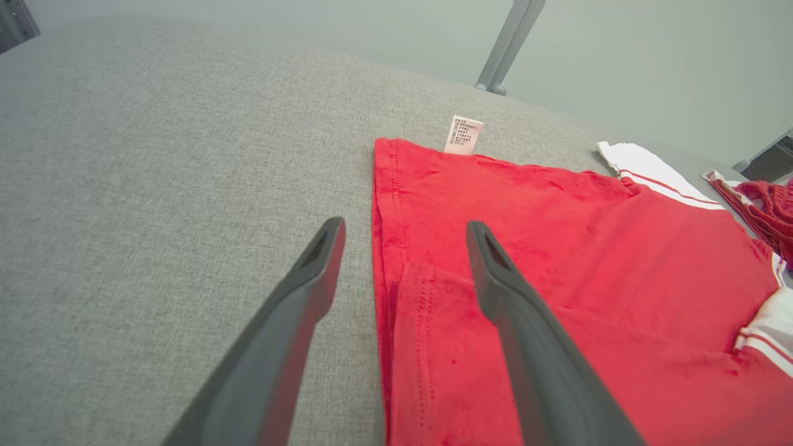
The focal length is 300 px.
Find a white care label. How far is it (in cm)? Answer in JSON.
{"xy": [466, 127], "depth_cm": 23.8}
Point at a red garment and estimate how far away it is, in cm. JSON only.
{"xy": [648, 271], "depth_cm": 22.6}
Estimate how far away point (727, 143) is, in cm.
85.6
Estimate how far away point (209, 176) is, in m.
0.19
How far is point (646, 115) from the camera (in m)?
0.77
